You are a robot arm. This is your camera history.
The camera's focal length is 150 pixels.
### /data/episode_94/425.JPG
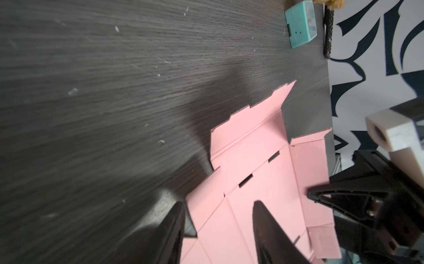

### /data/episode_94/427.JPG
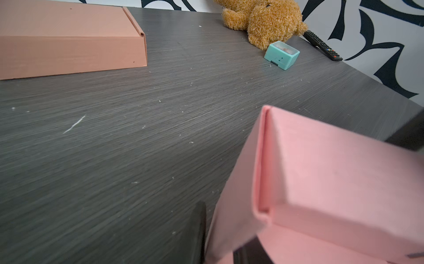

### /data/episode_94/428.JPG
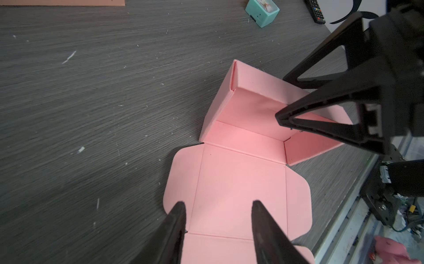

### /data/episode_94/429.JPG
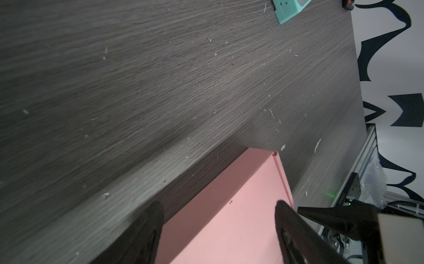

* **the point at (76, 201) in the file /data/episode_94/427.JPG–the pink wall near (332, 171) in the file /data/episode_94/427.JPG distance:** 15.9 cm
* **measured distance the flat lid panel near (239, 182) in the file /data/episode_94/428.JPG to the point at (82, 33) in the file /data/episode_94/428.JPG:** 29.2 cm
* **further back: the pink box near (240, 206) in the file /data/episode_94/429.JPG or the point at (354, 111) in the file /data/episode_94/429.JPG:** the point at (354, 111) in the file /data/episode_94/429.JPG
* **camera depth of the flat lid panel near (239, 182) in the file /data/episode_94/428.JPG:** 20.9 cm
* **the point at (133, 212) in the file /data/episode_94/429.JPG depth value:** 12.5 cm
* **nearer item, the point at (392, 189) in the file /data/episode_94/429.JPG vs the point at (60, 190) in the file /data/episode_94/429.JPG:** the point at (60, 190) in the file /data/episode_94/429.JPG
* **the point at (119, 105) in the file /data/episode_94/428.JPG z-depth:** 19.0 cm
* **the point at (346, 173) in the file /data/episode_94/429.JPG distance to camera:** 37.7 cm
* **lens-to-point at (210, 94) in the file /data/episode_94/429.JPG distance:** 16.2 cm
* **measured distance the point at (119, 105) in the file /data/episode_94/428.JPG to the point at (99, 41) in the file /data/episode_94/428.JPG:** 9.8 cm
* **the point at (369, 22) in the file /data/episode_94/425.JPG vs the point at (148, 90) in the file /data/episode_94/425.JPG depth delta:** 33.7 cm
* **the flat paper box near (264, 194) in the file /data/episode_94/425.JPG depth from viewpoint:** 17.7 cm
